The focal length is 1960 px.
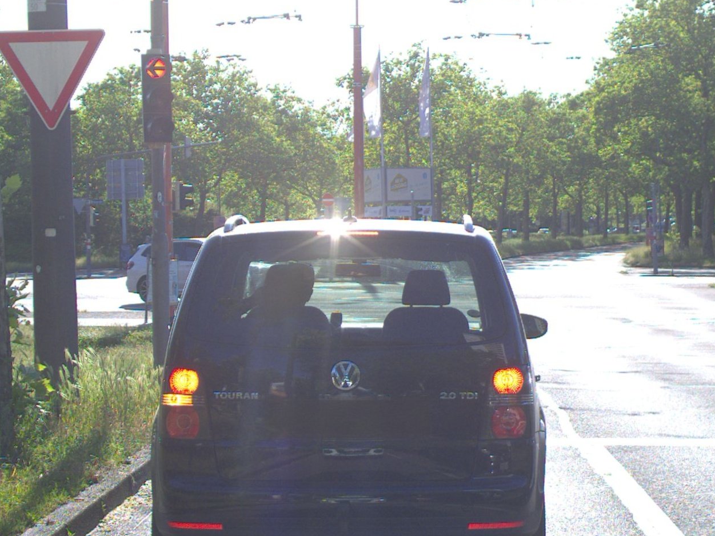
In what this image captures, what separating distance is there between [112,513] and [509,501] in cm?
326

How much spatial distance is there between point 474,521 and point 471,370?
609 mm

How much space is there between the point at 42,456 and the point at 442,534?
4.77m

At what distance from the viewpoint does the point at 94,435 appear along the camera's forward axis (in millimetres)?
13119

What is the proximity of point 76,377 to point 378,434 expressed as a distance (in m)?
6.27

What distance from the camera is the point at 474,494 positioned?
793cm

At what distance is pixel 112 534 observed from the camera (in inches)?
406

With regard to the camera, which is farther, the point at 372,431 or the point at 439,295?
the point at 439,295

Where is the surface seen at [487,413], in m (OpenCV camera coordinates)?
(0.53, 0.59, 7.99)

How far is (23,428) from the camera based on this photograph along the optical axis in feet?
40.3

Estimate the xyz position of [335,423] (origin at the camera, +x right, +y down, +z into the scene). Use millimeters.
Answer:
(-91, 637, 8073)

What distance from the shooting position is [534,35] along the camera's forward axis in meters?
36.2

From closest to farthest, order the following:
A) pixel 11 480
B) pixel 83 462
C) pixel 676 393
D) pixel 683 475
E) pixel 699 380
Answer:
pixel 11 480 → pixel 83 462 → pixel 683 475 → pixel 676 393 → pixel 699 380

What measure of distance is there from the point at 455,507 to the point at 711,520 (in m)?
3.21

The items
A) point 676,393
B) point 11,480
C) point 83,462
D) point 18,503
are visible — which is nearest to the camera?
point 18,503

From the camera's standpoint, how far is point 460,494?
25.9 feet

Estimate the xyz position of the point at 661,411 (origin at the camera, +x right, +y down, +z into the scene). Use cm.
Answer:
(278, 131, 1787)

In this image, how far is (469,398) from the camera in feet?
25.9

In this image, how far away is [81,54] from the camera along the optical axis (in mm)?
14564

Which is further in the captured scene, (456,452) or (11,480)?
(11,480)

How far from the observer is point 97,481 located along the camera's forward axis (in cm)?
1121

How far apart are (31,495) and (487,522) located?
330cm

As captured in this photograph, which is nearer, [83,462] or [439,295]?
[439,295]
